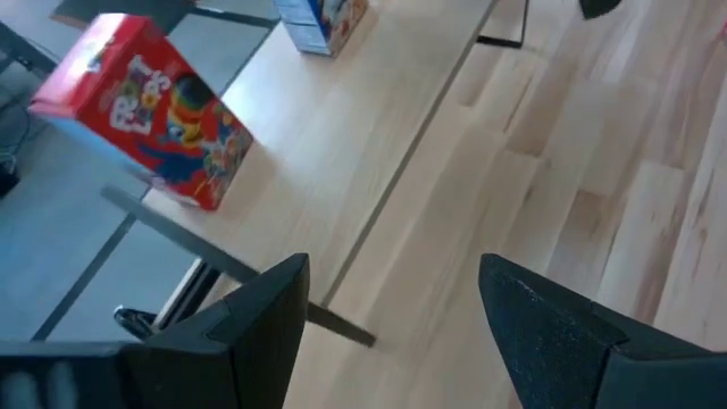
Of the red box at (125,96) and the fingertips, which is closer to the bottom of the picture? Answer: the fingertips
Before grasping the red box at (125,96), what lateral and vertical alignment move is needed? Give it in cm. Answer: 15 left and 4 up
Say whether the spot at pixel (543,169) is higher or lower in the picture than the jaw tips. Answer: higher
